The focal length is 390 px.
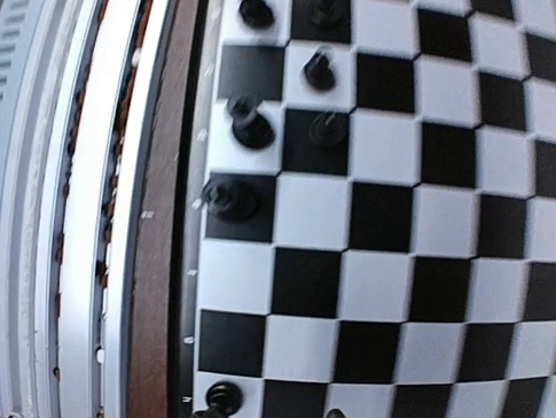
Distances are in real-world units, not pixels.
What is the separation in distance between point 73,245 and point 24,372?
9.0cm

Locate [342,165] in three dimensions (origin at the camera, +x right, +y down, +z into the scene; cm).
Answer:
(2.9, -1.9, 17.1)

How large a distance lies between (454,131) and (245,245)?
112 millimetres

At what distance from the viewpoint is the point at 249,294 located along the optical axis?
17.1cm

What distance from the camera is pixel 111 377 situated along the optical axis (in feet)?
0.614

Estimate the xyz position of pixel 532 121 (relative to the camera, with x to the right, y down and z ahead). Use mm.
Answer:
(133, -46, 170)

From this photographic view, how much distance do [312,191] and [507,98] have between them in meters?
0.114

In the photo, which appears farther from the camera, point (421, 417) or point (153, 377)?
point (153, 377)

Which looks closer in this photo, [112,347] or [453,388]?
[453,388]

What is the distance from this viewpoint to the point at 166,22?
195 millimetres

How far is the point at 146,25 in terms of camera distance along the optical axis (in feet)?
0.645

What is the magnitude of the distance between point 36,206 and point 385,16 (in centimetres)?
21.1

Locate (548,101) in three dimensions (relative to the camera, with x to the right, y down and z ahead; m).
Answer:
(0.146, -0.058, 0.170)

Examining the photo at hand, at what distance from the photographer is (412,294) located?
0.555ft

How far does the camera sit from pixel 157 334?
0.189 meters

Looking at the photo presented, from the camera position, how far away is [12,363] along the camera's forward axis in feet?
0.612

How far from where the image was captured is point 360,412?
168 mm

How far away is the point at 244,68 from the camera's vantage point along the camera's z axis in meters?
0.174

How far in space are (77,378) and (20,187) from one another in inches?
4.52

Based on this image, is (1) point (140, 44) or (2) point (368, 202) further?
(1) point (140, 44)

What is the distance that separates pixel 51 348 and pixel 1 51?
189 mm
